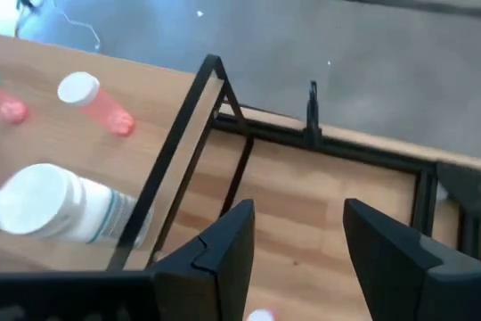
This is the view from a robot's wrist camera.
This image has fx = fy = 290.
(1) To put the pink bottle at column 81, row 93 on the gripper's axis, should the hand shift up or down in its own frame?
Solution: up
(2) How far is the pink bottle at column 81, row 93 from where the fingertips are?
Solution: 190 mm
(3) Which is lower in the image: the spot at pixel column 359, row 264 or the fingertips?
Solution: the spot at pixel column 359, row 264
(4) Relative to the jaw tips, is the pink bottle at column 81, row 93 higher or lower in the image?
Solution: higher
